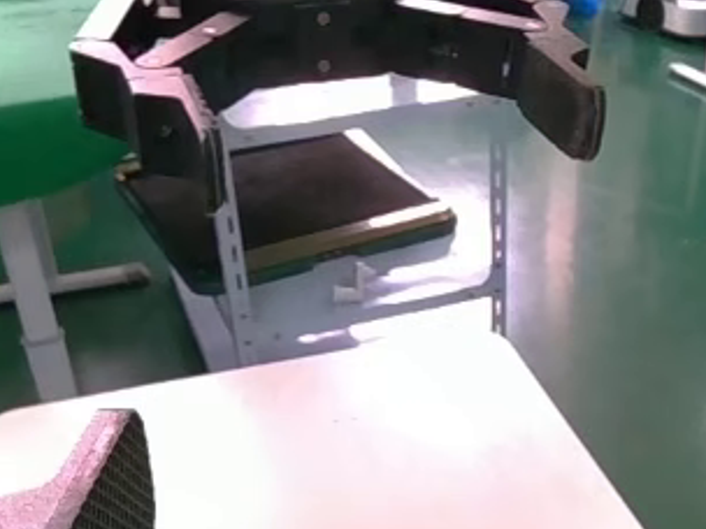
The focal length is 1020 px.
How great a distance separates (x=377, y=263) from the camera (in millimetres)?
1934

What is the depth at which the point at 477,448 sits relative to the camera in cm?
99.3

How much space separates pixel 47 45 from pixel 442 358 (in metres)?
0.834

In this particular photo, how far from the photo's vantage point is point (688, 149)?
11.411 ft

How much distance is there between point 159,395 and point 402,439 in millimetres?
283

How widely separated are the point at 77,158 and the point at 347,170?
2.867 feet

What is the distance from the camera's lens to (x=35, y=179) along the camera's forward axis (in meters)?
1.426

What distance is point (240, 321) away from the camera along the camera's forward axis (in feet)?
5.476

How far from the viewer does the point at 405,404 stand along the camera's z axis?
3.501ft

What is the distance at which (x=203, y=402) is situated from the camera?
109.7 centimetres

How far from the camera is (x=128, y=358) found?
2343 mm

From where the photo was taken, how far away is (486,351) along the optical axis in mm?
1155

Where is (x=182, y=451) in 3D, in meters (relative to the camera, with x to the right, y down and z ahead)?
(-0.171, 0.190, 1.020)

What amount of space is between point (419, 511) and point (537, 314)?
168.1cm

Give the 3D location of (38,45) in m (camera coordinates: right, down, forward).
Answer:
(-0.469, -0.324, 1.595)

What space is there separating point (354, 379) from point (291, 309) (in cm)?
67.8

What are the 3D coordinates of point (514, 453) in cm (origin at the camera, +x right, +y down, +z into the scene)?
(16.0, 18.8, 98.3)
